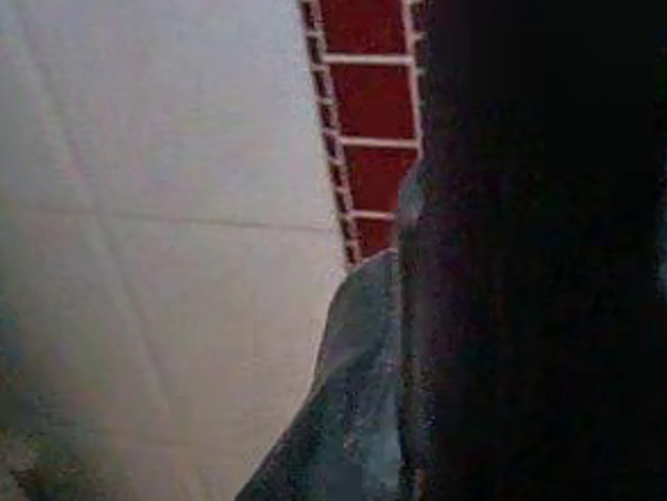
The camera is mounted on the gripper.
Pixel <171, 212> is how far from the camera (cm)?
63.9 centimeters.

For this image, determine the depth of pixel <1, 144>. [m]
I'd estimate 0.655 meters.

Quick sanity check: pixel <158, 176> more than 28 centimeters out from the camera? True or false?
true

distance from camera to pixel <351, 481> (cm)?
The depth is 6.3 centimeters.

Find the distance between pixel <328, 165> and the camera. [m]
Looks like 0.563 meters.

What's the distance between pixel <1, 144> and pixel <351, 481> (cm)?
Around 63.6 centimeters.

